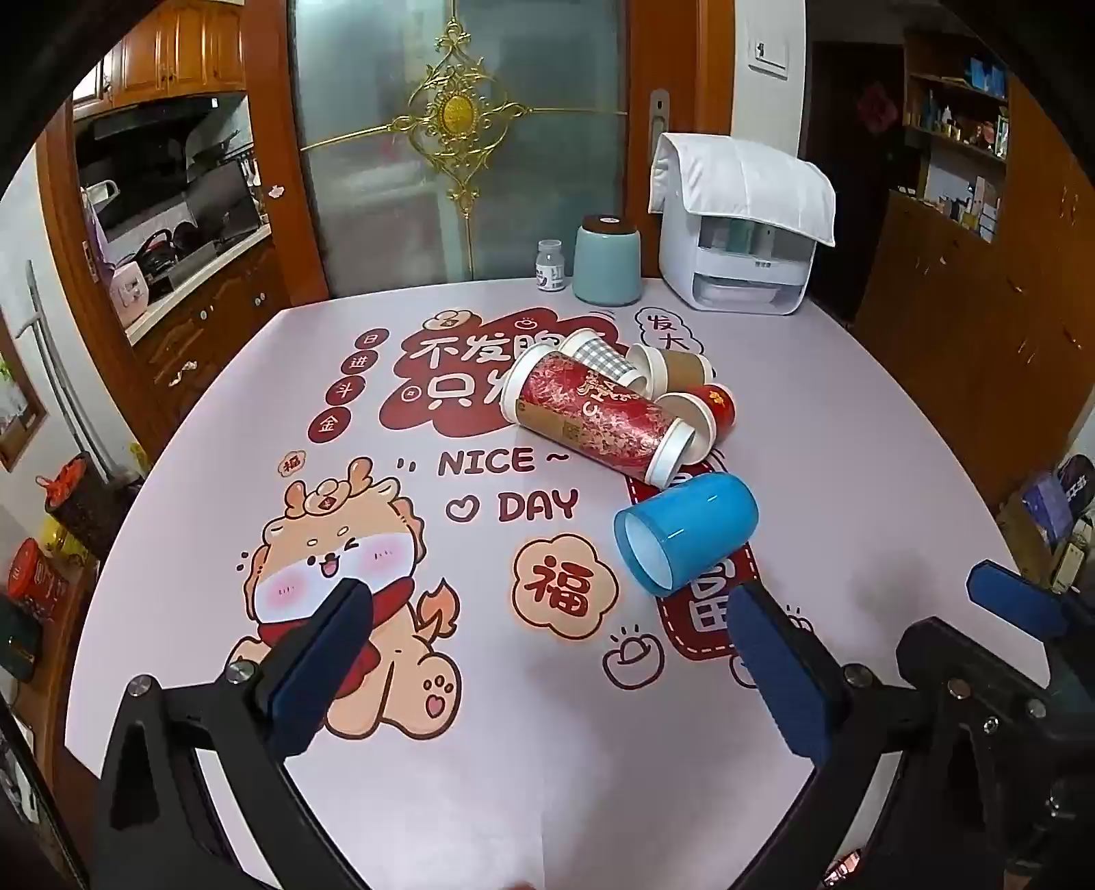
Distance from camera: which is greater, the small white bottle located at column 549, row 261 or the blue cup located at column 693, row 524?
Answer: The small white bottle.
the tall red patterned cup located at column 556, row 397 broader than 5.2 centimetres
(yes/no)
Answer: Yes.
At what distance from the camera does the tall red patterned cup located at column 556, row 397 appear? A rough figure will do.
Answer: 37 centimetres.
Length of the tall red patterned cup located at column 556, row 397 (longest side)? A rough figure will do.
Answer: 17 centimetres.
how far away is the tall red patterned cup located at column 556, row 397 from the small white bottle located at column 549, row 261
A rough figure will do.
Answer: 40 centimetres.
